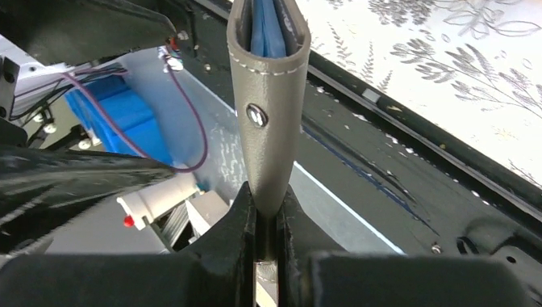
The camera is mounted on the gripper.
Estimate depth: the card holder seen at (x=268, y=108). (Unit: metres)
0.082m
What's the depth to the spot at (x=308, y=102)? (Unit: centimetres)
35.6cm
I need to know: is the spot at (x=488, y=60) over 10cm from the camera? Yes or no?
yes
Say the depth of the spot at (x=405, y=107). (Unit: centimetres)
27.0cm
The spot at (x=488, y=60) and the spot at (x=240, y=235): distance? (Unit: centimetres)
19.6cm
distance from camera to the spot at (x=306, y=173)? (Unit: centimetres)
42.1cm
